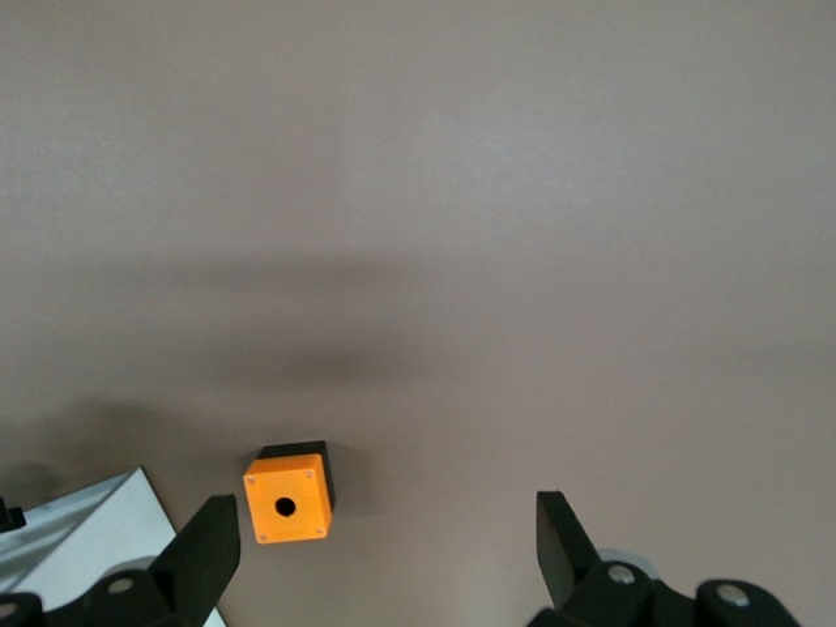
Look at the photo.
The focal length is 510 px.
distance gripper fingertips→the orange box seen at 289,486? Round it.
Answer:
Roughly 37 cm.
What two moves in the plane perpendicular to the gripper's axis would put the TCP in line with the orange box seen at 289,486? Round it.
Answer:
Left 12 cm / down 15 cm.
